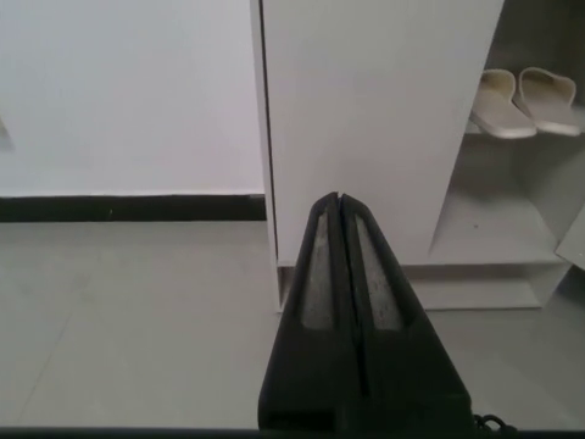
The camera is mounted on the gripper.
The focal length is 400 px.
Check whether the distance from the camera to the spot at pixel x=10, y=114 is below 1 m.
yes

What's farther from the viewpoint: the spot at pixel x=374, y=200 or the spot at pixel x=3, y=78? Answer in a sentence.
It's the spot at pixel x=3, y=78.

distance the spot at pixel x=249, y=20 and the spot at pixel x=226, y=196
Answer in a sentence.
The distance is about 0.350 m.

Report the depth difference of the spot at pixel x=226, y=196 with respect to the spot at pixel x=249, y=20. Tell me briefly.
Estimated 0.224 m.

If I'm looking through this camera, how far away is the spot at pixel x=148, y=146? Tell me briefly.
Close to 0.778 m.

